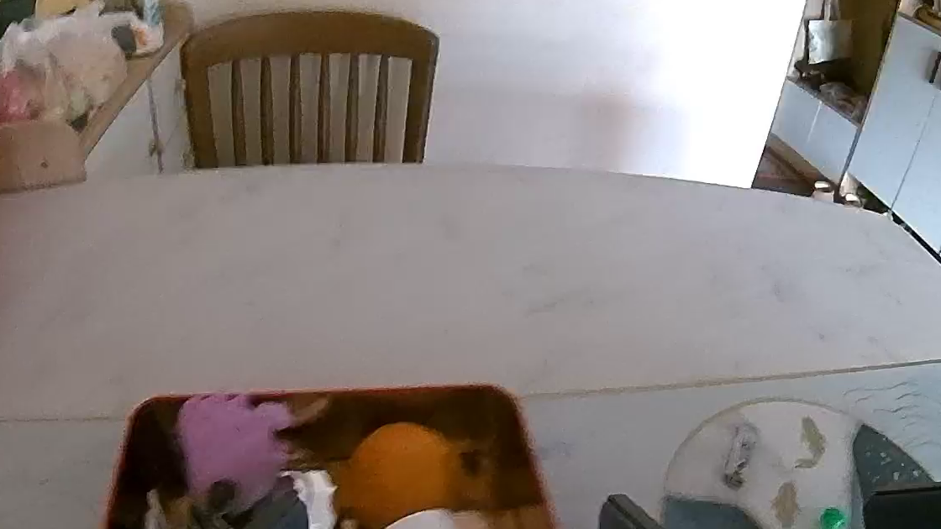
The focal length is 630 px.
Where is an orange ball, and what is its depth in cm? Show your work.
Pixel: (407, 469)
Endpoints: (338, 493), (458, 454)
Span in pixels = sqrt((458 - 338)^2 + (493 - 454)^2) = 126 px
Physical span ≈ 5.7 cm
Distance = focal length * physical span / span in pixels = 630 * 5.7 / 126 = 28.5 cm
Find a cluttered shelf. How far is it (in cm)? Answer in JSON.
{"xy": [67, 33], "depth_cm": 55.6}
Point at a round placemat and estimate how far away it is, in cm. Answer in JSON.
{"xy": [781, 436], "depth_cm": 37.6}
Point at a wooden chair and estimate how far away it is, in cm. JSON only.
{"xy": [310, 34], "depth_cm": 97.7}
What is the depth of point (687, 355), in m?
0.42
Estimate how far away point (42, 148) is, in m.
0.51
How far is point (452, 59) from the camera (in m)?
1.12
